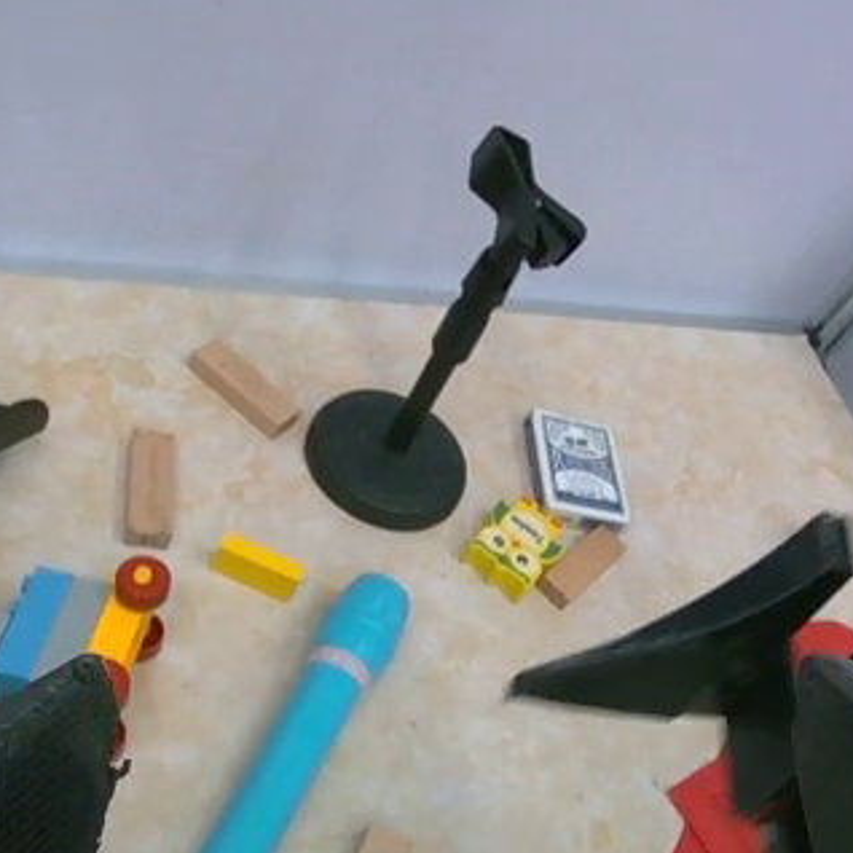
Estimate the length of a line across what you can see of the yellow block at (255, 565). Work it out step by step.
Physical size ≈ 4.8 cm
Opposite edges: (220, 549), (298, 585)
Size in the image = sqrt((298 - 220)^2 + (585 - 549)^2) = 86 px
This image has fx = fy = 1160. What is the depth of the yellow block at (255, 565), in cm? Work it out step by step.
Depth = focal length * physical size / size in the image = 1160 * 4.8 / 86 = 64.7 cm
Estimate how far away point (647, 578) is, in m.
0.807
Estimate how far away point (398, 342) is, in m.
0.852
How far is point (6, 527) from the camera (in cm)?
63.2
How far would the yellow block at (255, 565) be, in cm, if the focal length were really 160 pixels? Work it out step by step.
Depth = focal length * physical size / size in the image = 160 * 4.8 / 86 = 8.9 cm
